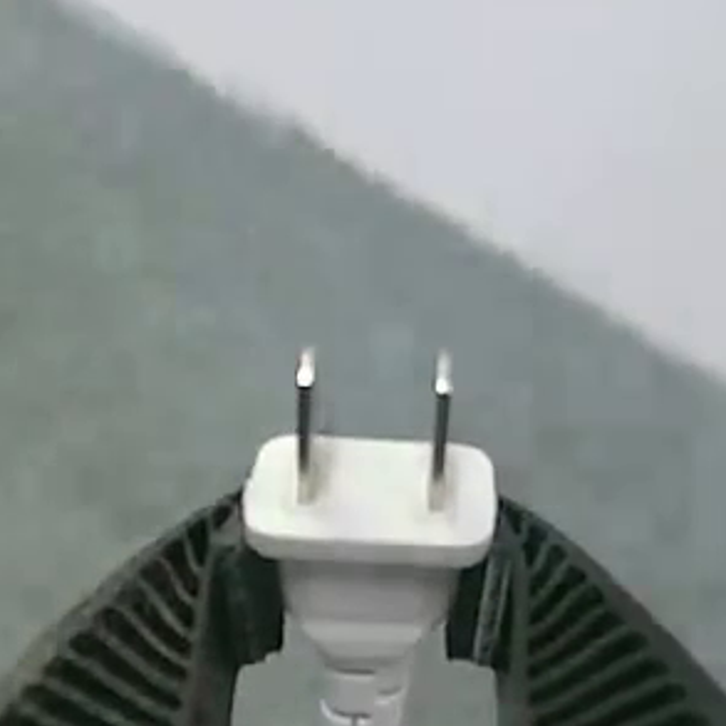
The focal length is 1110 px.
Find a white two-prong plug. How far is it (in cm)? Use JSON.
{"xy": [372, 524], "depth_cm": 11.2}
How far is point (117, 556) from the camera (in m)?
0.261
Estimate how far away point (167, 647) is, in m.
0.097
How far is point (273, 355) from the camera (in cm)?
34.3
